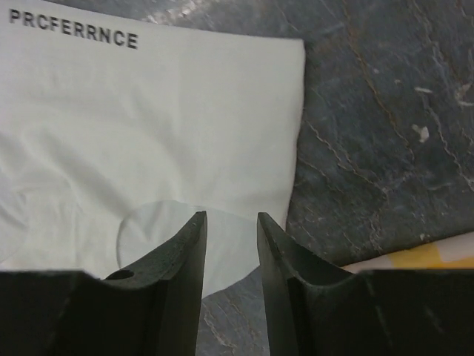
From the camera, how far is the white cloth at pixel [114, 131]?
0.188 meters

